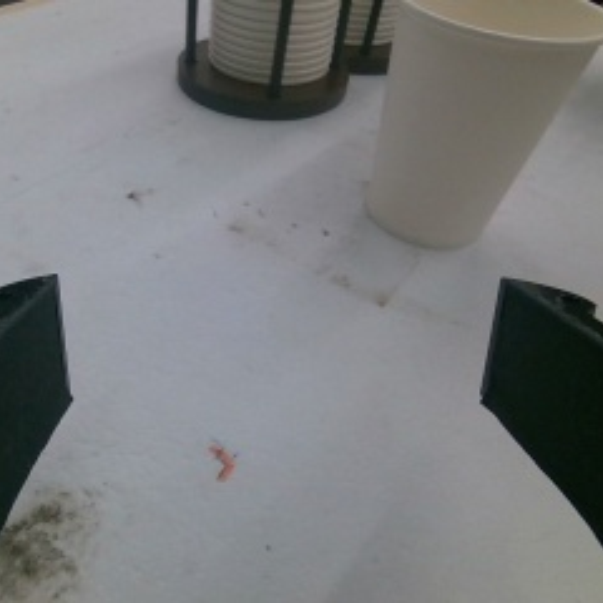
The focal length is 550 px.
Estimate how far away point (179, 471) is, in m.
0.155
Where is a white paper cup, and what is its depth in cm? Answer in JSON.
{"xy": [491, 56], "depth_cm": 17.6}
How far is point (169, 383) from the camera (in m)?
0.177
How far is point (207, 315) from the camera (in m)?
0.200
